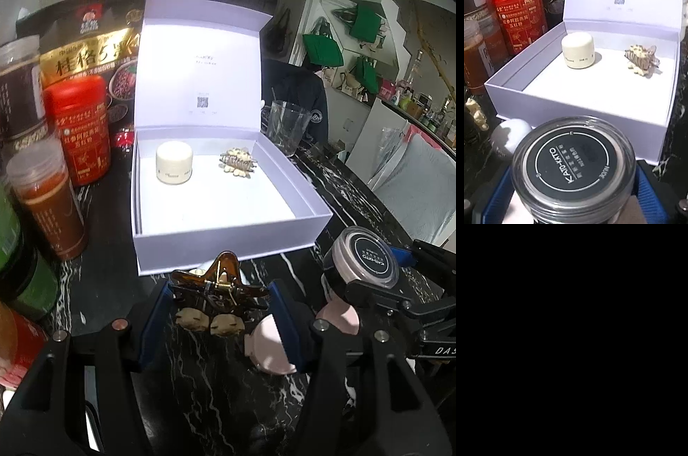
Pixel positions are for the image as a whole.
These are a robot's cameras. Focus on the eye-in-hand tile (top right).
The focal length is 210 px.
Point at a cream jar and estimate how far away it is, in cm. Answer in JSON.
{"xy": [577, 51], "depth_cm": 32.7}
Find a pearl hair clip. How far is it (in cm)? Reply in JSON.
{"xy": [641, 59], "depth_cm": 29.4}
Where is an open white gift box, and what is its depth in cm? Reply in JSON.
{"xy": [576, 109], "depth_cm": 20.3}
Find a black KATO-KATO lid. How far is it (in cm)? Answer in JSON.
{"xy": [574, 171], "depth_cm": 10.0}
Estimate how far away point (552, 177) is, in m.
0.099
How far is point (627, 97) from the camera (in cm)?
28.3
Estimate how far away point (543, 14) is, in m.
0.402
